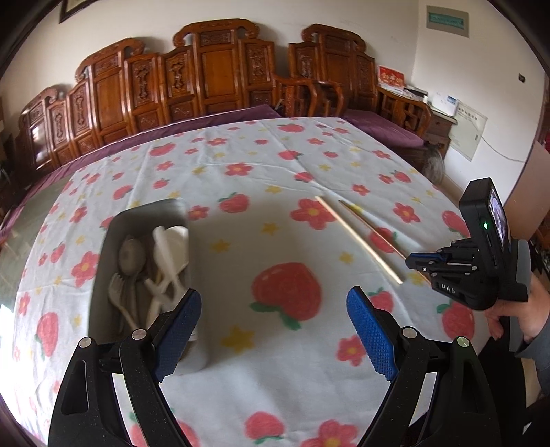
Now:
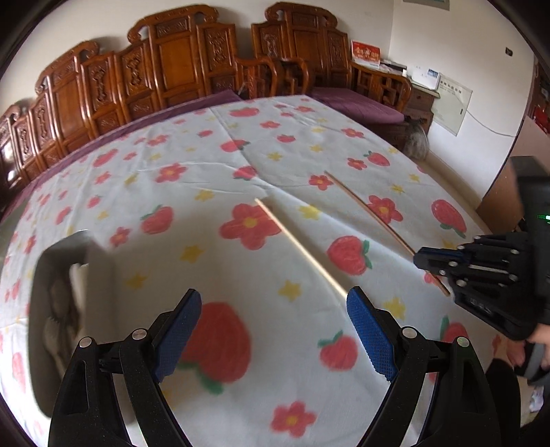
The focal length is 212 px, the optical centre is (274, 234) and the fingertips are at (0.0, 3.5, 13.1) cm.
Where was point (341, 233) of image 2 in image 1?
[379, 225]
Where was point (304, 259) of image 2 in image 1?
[354, 239]
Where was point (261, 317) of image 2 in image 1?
[328, 274]
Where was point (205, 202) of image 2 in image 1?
[275, 194]
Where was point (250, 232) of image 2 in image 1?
[314, 218]
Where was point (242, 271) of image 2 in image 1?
[312, 243]
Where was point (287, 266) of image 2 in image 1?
[343, 242]
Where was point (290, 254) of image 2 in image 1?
[344, 235]
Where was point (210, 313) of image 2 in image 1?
[290, 270]
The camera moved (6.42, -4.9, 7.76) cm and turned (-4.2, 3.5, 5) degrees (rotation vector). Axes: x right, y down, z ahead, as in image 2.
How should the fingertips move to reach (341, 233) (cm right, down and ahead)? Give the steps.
Match in image 1: (379, 225)
Lens distortion: small
Corrected for the turn = (379, 225) rotated by (4.2, -3.5, -5) degrees = (362, 201)
Shift in y = 201 - 233 = -32 px
Pixels from centre = 201 - 234 = -33 px
Depth = (focal length * move down - pixels from centre * move ahead) / shift = (212 * (-4.9) - (-33) * 7.76) / (-32) = (-1038.8 - (-256.08)) / (-32) = -782.72 / (-32) = 24.5 cm
Right of the camera ≈ 8.1 cm
Down from the camera ≈ 0.0 cm
From the fingertips = (right, down, depth) - fingertips = (8.1, 0.0, 24.5) - (0.0, 3.5, 13.1) = (8.1, -3.5, 11.4) cm
Would the fingertips close on that exact spot? no
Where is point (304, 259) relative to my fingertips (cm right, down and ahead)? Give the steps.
Match in image 1: (354, 239)
Lens distortion: small
Corrected for the turn = (354, 239) rotated by (4.2, -3.5, -5) degrees = (339, 217)
Shift in y = 217 - 259 = -42 px
Pixels from centre = 217 - 234 = -17 px
Depth = (focal length * move down - pixels from centre * move ahead) / shift = (212 * (-4.9) - (-17) * 7.76) / (-42) = (-1038.8 - (-131.92)) / (-42) = -906.88 / (-42) = 21.6 cm
Right of the camera = (x - centre x) * depth / focal length = (304 - 274) * 21.6 / 212 = 3.1 cm
Down from the camera = (y - centre y) * depth / focal length = (259 - 234) * 21.6 / 212 = 2.5 cm
From the fingertips = (right, down, depth) - fingertips = (3.1, 2.5, 21.6) - (0.0, 3.5, 13.1) = (3.1, -1.0, 8.5) cm
Would the fingertips close on that exact spot? no
